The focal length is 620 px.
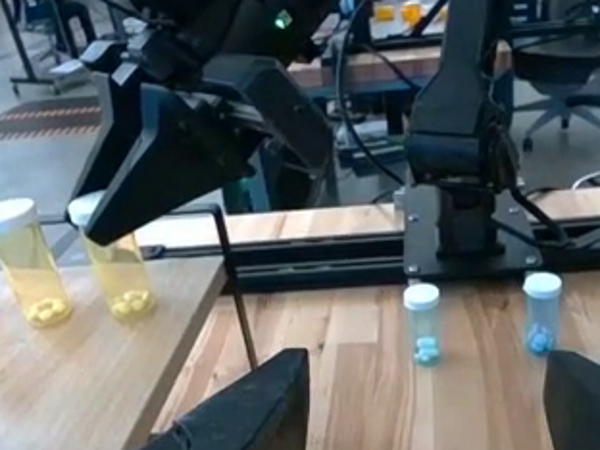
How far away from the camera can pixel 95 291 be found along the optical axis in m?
0.358

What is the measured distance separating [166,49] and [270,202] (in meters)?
1.488

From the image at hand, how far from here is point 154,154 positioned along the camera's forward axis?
29.5 cm

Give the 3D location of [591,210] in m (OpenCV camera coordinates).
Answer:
(0.313, -0.016, 0.638)

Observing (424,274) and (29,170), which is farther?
(29,170)

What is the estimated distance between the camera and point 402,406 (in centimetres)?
43.5

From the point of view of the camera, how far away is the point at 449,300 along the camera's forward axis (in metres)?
0.543

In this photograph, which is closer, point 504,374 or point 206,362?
point 504,374

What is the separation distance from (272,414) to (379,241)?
55.4 cm

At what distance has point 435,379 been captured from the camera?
454mm

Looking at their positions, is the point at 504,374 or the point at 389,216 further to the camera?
the point at 389,216

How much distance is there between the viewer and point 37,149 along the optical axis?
13.201 ft

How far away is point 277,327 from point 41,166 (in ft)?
11.429

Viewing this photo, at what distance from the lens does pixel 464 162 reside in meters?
0.519

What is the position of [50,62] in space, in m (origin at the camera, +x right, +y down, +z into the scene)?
(-1.996, -1.308, 5.478)

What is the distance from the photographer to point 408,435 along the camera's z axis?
0.409 metres

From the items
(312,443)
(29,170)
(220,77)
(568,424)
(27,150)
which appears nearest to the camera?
(568,424)

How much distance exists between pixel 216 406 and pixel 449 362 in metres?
0.415

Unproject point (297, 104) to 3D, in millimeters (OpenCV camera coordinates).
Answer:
(0, -54, 289)

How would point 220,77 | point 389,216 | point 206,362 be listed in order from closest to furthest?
point 220,77 < point 206,362 < point 389,216

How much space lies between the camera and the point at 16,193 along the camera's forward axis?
133.65 inches

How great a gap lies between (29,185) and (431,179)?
3.308 metres

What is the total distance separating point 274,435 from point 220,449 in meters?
0.011
